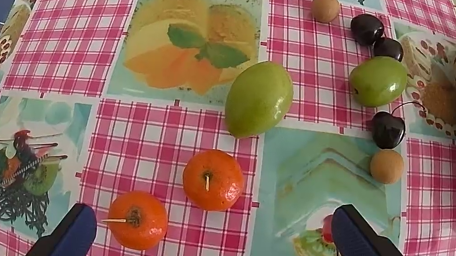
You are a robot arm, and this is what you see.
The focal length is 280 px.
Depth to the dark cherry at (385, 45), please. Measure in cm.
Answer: Approximately 19 centimeters.
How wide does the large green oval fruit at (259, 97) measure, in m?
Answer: Approximately 0.05 meters.
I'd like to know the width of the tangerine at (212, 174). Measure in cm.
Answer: Approximately 4 centimeters.
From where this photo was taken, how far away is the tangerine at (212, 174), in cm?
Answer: Approximately 16 centimeters.
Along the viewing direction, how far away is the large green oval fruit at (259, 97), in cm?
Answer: Approximately 17 centimeters.
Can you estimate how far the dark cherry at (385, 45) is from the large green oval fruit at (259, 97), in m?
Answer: Approximately 0.13 meters.
